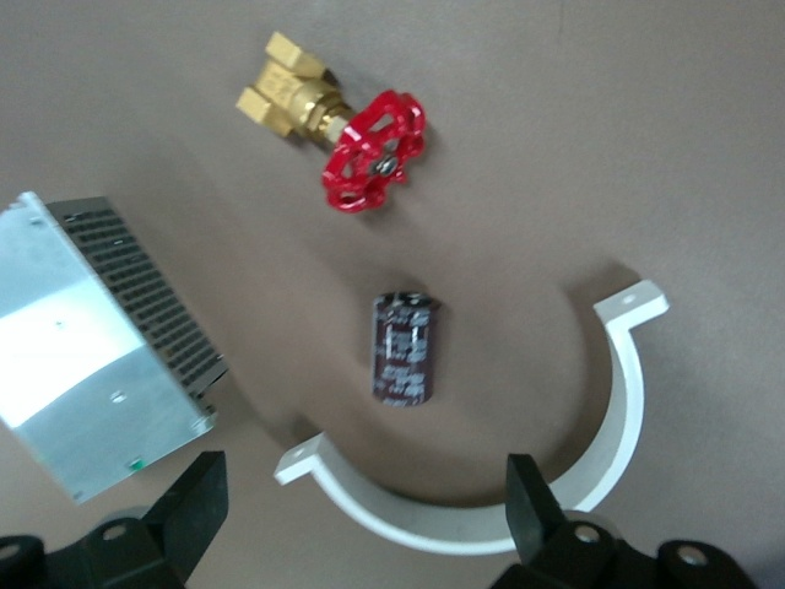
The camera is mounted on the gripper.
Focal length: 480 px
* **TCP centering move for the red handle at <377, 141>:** right: 3 mm / up: 118 mm
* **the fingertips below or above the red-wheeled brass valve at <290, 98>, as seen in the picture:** below
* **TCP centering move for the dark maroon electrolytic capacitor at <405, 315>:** right: 14 mm / up: 51 mm
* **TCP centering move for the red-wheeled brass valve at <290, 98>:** left: 32 mm / up: 139 mm
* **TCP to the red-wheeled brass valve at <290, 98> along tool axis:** 35 mm
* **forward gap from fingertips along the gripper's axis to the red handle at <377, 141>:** 16 mm
